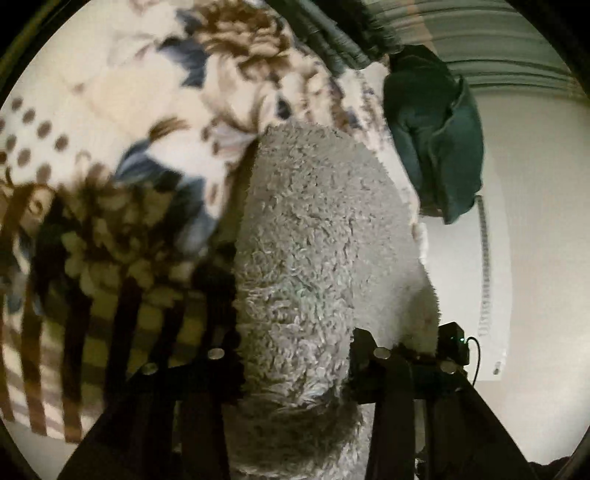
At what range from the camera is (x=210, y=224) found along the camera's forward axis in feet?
0.503

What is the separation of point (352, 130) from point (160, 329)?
42.2cm

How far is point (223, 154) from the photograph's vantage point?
0.160 metres

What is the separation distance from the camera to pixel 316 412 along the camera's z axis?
65 mm

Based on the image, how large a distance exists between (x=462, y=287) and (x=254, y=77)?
106.8 cm

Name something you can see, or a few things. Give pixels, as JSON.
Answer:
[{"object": "fleecy grey pants", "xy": [316, 236]}, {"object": "patterned bed", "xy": [110, 92]}]

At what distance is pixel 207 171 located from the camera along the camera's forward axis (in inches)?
5.90

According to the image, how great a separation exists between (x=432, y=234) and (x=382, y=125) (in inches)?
25.90

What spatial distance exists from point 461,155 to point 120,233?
954 mm

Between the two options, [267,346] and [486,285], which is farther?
[486,285]

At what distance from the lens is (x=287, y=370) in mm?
72

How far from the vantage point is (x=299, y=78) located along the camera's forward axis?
0.786ft

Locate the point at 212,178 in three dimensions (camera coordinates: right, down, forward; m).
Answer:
(-0.062, -0.052, 0.154)

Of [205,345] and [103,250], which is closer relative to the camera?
[103,250]

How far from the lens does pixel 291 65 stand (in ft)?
0.738

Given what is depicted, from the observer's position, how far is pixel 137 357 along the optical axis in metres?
0.104

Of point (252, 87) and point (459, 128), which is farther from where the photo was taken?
point (459, 128)

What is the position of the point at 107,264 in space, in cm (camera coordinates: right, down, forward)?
(-10.8, 0.8, 9.6)
